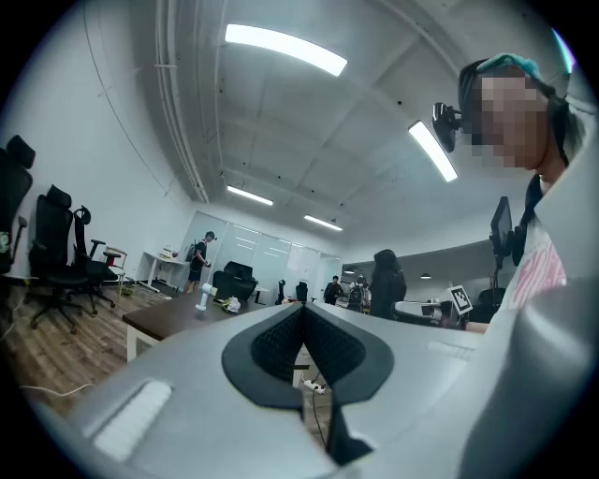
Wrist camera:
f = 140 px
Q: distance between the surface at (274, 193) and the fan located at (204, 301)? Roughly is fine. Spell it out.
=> thirteen feet
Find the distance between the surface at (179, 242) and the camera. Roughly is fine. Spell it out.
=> eleven feet
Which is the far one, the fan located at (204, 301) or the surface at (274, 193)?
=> the surface at (274, 193)
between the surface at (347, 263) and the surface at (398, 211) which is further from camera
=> the surface at (347, 263)
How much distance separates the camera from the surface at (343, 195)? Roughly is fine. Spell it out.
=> thirteen feet
